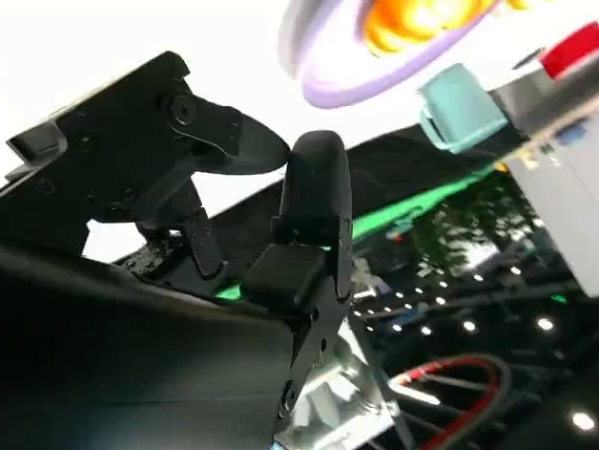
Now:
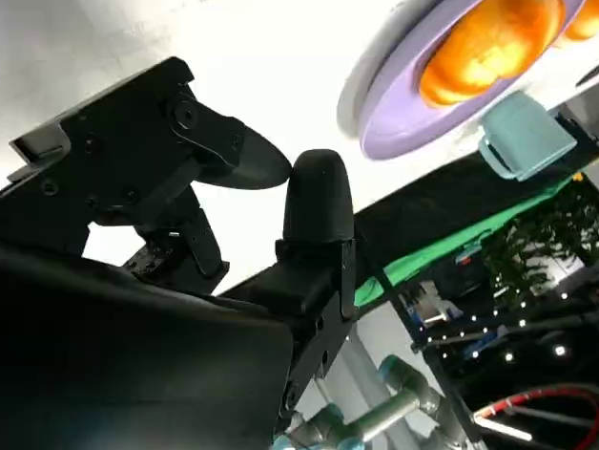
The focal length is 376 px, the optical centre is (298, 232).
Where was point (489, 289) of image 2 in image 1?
[415, 269]
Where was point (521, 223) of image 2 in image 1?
[448, 208]
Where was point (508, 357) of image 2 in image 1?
[425, 331]
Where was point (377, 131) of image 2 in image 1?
[318, 77]
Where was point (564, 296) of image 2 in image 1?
[477, 278]
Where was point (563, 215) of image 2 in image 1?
[484, 204]
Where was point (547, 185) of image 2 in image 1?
[475, 169]
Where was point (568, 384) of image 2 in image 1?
[472, 355]
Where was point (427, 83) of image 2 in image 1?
[372, 27]
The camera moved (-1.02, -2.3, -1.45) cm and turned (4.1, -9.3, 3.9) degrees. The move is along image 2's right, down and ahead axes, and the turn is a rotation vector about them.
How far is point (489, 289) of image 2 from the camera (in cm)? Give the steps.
In image 1: (415, 269)
Lens distortion: small
Without the rotation = (415, 269) rotated by (-4.1, 9.3, -3.9) degrees = (491, 289)
Parallax in x = 491 - 489 = 2 px, too small to triangulate
Depth by eye ≈ 412.3 cm
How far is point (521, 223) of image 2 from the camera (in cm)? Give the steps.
In image 1: (448, 208)
Lens distortion: small
Without the rotation = (448, 208) rotated by (-4.1, 9.3, -3.9) degrees = (522, 221)
Parallax in y = 221 - 223 = -2 px, too small to triangulate
Depth by eye ≈ 400.8 cm
